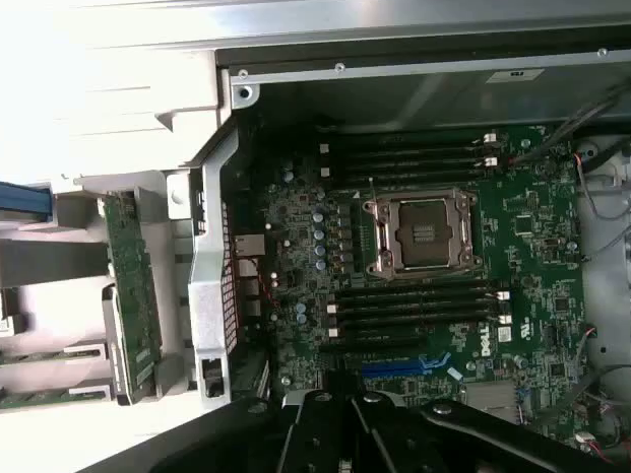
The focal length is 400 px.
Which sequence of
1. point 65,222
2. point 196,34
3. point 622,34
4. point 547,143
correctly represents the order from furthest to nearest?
point 65,222
point 547,143
point 622,34
point 196,34

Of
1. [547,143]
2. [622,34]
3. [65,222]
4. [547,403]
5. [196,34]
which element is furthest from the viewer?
[547,403]

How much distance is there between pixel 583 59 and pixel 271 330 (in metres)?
0.292

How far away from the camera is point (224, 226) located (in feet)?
0.730

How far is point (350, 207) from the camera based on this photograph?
35.3 centimetres

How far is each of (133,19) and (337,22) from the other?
99mm

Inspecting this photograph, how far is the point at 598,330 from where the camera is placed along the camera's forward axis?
1.196 ft

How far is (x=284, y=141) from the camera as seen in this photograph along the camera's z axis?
353 millimetres

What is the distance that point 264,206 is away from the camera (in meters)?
0.353

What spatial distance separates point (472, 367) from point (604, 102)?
23.1cm

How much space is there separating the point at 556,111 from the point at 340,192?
191 mm

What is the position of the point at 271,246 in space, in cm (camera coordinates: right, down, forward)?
(-3.8, 0.9, 35.2)

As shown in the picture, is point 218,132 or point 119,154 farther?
point 119,154

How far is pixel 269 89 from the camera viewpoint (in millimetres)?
216

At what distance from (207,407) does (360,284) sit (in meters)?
0.185

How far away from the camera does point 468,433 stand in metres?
0.088

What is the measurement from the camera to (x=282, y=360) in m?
0.352

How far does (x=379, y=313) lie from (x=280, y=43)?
0.235 metres

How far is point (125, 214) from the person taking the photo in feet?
1.017

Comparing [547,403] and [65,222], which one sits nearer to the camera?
[65,222]

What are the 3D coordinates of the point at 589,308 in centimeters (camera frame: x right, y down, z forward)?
(25.1, 6.6, 36.4)

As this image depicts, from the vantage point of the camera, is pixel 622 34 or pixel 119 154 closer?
pixel 622 34

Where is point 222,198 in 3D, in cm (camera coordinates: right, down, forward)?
(-5.1, -2.1, 22.1)
